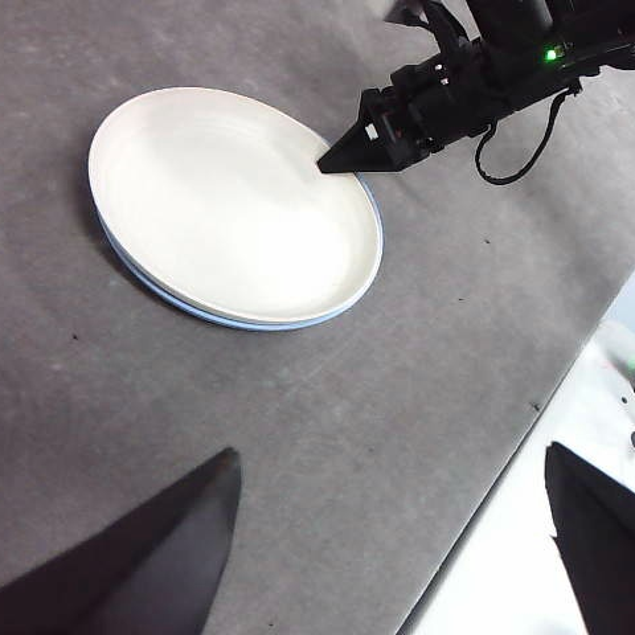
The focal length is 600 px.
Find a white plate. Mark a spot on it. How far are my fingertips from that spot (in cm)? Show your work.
Where the fingertips would meet: pixel (399, 462), depth: about 12.3 cm
White plate: pixel (216, 201), depth: about 44.1 cm
Ahead = object depth - fingertip depth = 44.1 - 12.3 = 31.8 cm
Right of the fingertips: about -13.2 cm
Down from the fingertips: about -11.5 cm
Total distance = sqrt(ahead^2 + right^2 + down^2) = sqrt(31.8^2 + (-13.2)^2 + (-11.5)^2) = 36.3 cm
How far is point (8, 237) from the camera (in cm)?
36.6
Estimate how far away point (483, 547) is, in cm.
40.2
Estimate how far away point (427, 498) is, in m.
0.402
